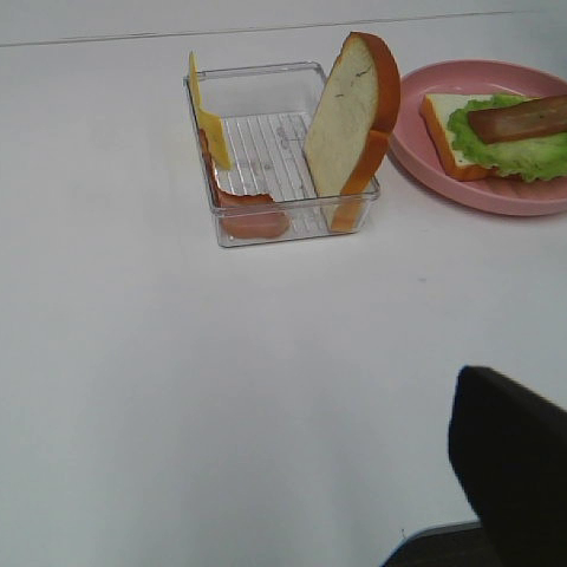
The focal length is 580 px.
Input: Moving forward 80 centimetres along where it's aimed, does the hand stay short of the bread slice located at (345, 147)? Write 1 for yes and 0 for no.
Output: 0
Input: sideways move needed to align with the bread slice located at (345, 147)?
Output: right 10.6 centimetres
